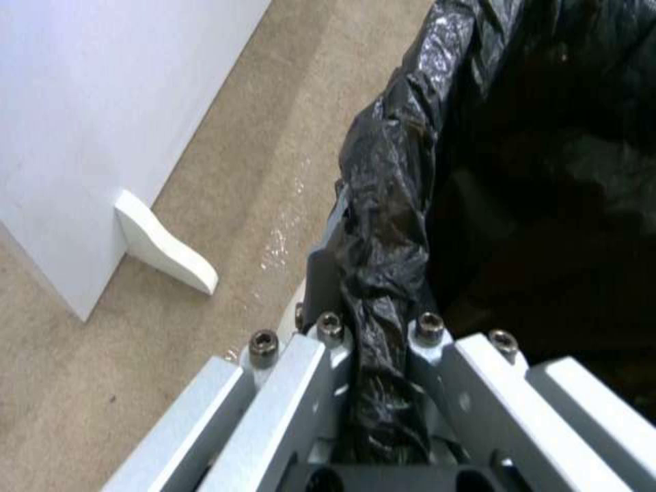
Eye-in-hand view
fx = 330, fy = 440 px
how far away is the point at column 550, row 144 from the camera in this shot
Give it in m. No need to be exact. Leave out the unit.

0.19

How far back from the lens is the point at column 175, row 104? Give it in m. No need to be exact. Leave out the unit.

0.52

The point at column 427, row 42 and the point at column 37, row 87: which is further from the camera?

point at column 37, row 87

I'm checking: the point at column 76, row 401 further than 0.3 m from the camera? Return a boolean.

True

